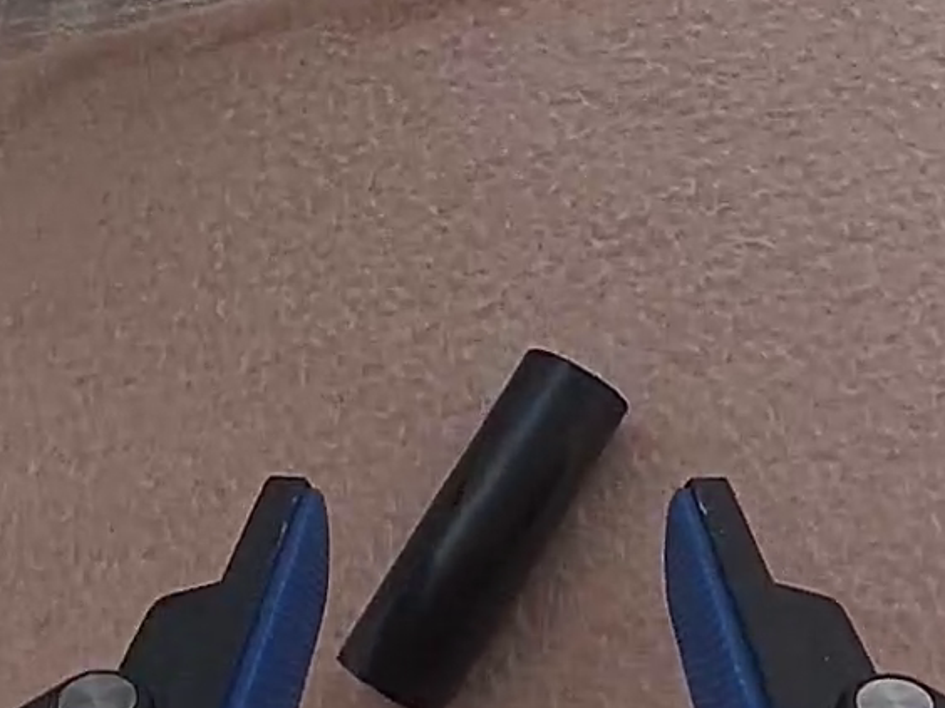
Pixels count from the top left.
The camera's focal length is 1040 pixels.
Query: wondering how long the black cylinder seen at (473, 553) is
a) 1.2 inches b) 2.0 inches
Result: b
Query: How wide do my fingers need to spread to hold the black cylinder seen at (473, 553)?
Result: 0.6 inches
